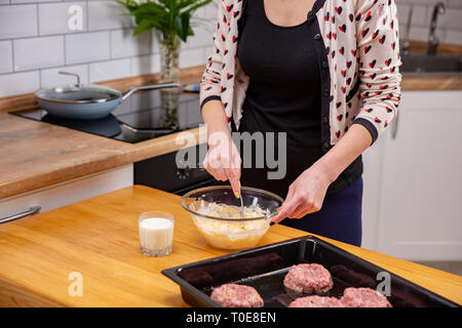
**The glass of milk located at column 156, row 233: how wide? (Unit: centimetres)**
Around 8.4 cm

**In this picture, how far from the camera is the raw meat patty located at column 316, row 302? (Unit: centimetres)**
Around 164.5 cm

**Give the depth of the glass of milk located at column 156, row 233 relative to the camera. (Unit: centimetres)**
Around 185.7 cm

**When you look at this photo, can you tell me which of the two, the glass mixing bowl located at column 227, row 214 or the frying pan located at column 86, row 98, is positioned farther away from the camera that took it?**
The frying pan

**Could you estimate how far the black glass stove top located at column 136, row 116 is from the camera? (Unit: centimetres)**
Around 281.6 cm

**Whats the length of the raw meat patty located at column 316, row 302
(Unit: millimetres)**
Around 88 mm

